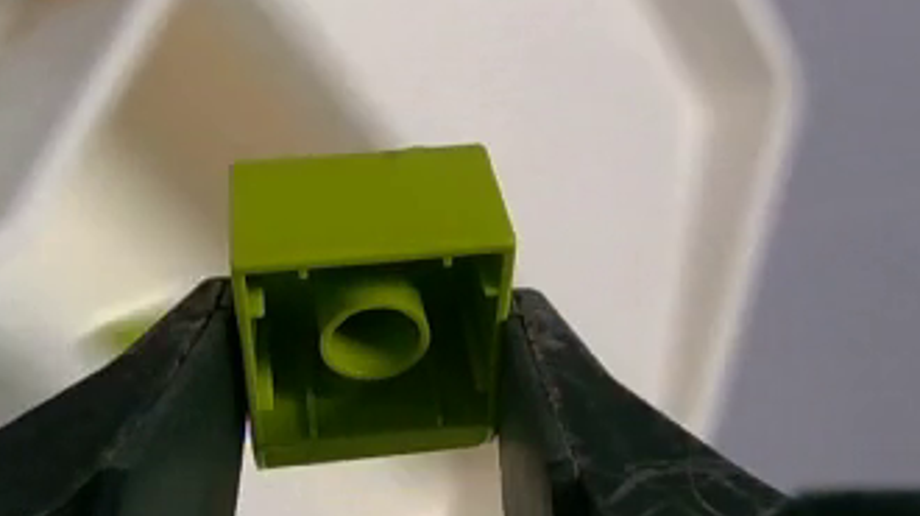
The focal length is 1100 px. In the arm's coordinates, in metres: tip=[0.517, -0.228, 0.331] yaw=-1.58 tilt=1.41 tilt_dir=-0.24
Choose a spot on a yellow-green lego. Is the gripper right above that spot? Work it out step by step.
Yellow-green lego: pixel (369, 258)
Going straight down, the gripper lands at: (374, 309)
Gap right in the picture ≈ -0.022 m
Gap up in the picture ≈ -0.002 m
Picture right, in the arm's axes = (cos(yaw), sin(yaw)) = (cos(-1.58), sin(-1.58)) = (-0.009, -1.000)
Picture up, in the arm's axes = (-sin(yaw), cos(yaw)) = (1.000, -0.009)
Move = gap right × picture right + gap up × picture up = -0.022 × (-0.009, -1.000) + (-0.002) × (1.000, -0.009) = (-0.002, 0.022) m
Goal = tip + move = (0.517, -0.228) + (-0.002, 0.022) = (0.515, -0.206) m
Distance to move = √((-0.002)² + 0.022²) = 0.022 m
Lined up (within 0.02 m)? 0.022 ≥ 0.02, so no
